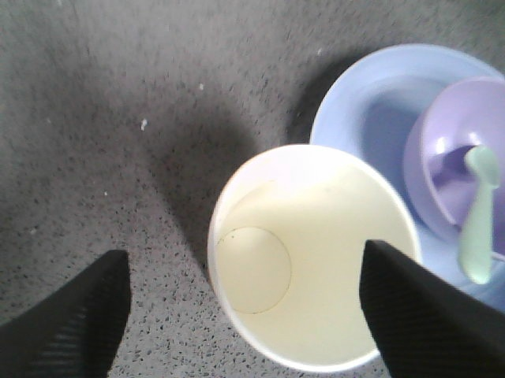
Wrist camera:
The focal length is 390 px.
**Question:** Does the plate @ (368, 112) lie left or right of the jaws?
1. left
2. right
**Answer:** 2. right

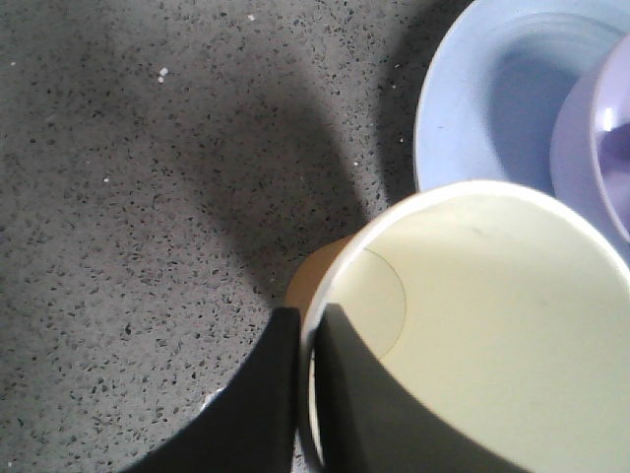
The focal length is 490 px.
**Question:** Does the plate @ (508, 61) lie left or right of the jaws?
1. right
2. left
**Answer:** 1. right

